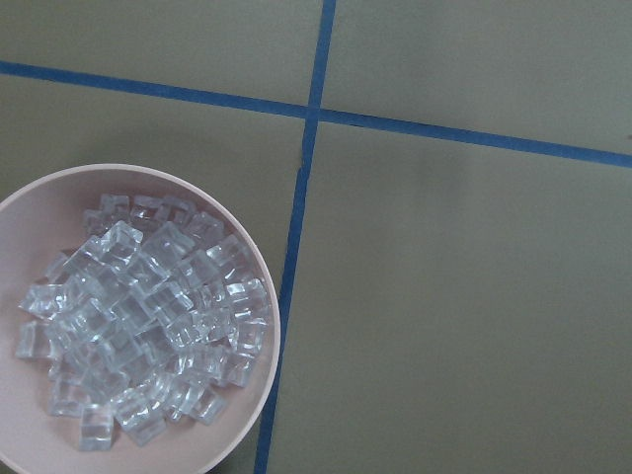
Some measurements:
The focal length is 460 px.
The 3D distance between the spot at pixel (x=554, y=278) and the spot at pixel (x=440, y=160) comes to 13.5 cm.
The spot at pixel (x=345, y=143) sits 36.9 cm from the camera.
From the viewpoint of this photo, the spot at pixel (x=440, y=160) is 37.1 cm away.
The depth offset of the spot at pixel (x=411, y=284) relative to the spot at pixel (x=92, y=454) is 6.4 cm.
